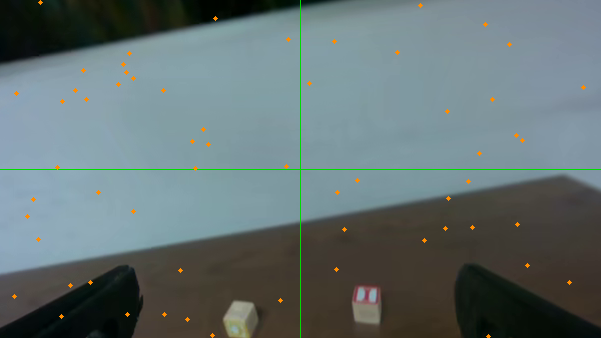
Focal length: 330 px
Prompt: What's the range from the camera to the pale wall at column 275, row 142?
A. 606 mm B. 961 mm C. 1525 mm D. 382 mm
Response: A

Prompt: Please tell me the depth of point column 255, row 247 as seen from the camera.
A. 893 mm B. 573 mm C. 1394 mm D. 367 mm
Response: B

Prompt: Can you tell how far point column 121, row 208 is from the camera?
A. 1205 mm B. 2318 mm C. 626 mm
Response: C

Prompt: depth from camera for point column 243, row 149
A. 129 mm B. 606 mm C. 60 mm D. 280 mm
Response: B

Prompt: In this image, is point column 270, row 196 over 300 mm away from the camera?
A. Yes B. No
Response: A

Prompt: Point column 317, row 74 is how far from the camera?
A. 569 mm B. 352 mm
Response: A

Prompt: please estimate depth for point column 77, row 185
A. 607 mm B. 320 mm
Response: A

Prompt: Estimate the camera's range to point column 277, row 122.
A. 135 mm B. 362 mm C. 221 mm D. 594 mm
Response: D

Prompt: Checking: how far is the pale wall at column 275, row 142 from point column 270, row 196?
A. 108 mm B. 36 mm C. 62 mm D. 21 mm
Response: A

